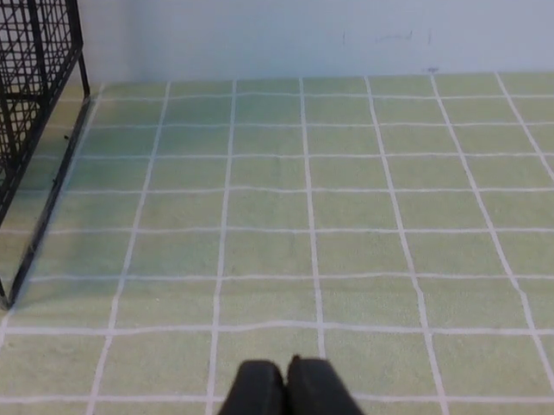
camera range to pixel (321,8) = 55.5 cm
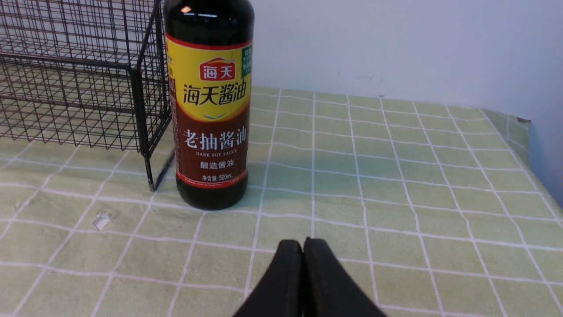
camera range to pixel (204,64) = 26.3 cm
